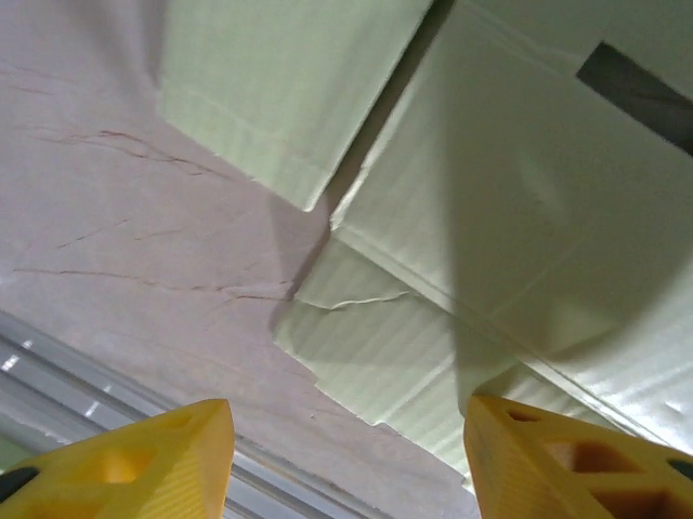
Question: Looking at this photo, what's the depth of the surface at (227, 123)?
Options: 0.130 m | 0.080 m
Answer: 0.080 m

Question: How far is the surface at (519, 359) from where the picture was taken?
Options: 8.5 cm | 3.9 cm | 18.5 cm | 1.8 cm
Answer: 8.5 cm

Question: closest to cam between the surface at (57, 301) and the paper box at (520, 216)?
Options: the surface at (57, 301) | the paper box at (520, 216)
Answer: the paper box at (520, 216)

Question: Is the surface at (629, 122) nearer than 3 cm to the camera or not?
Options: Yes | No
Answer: No

